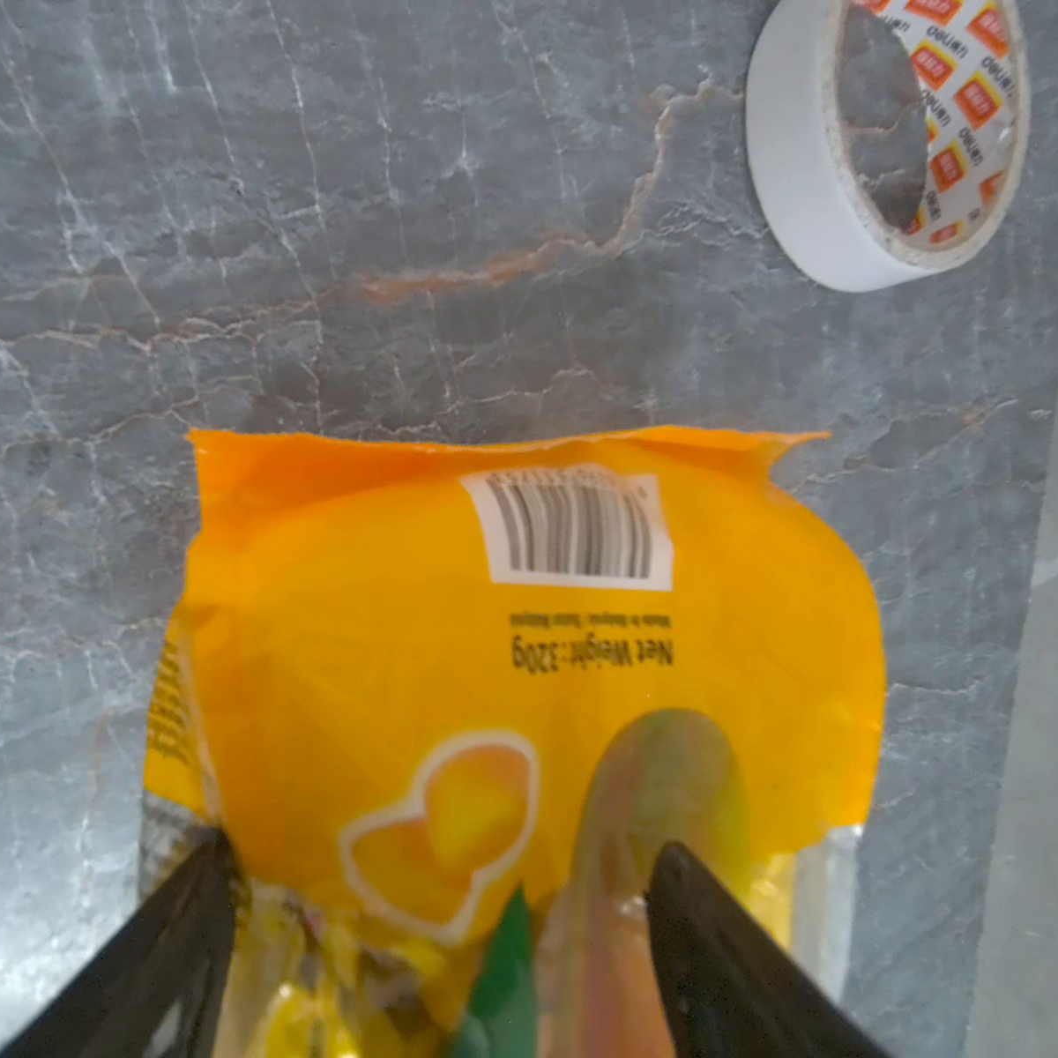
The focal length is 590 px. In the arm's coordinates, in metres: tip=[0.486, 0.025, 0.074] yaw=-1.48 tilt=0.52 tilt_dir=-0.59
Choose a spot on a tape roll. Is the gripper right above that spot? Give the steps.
Tape roll: at (890, 137)
Going straight down, the gripper lands at: (440, 867)
Error right in the picture ≈ 0.181 m
Error up in the picture ≈ 0.165 m
Picture right, in the arm's axes = (cos(yaw), sin(yaw)) = (cos(-1.48), sin(-1.48)) = (0.091, -0.996)
Picture up, in the arm's axes = (-sin(yaw), cos(yaw)) = (0.996, 0.091)
Move = error right × picture right + error up × picture up = 0.181 × (0.091, -0.996) + 0.165 × (0.996, 0.091) = (0.181, -0.165) m
Target = tip + move = (0.486, 0.025) + (0.181, -0.165) = (0.667, -0.140) m
Distance to move = √(0.181² + (-0.165)²) = 0.245 m
Lined up (within 0.02 m)? 0.245 ≥ 0.02, so no
